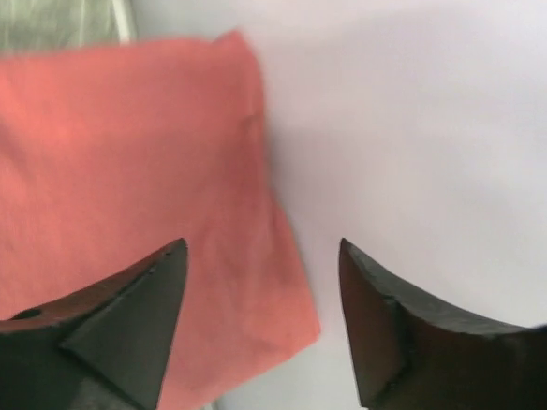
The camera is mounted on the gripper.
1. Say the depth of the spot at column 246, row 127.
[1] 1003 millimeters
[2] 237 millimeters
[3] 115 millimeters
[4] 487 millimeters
2
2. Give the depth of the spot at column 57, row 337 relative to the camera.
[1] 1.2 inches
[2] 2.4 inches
2
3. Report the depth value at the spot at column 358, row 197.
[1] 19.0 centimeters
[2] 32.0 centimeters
1
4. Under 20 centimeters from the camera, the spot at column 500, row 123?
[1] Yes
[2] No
1
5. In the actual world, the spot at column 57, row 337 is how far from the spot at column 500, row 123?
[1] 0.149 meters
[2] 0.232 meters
1
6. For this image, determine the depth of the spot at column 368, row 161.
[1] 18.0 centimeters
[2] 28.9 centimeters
1
